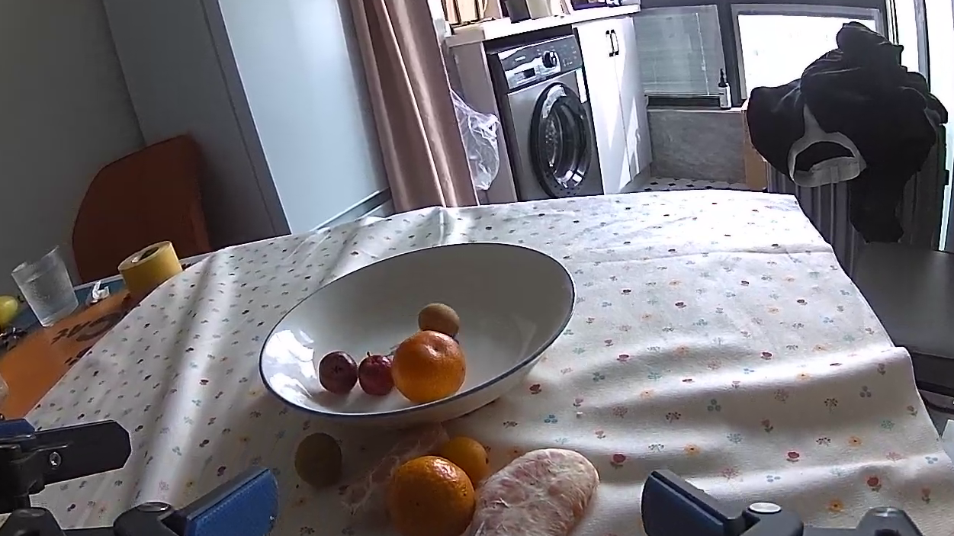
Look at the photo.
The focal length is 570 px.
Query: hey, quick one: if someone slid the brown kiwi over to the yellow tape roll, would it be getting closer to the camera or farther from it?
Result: farther
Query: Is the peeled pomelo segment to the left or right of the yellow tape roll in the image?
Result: right
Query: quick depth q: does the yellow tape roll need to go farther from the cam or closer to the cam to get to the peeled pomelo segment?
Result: closer
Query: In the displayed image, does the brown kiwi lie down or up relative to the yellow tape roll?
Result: down
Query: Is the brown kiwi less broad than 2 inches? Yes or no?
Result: yes
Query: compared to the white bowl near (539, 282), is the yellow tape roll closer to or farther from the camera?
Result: farther
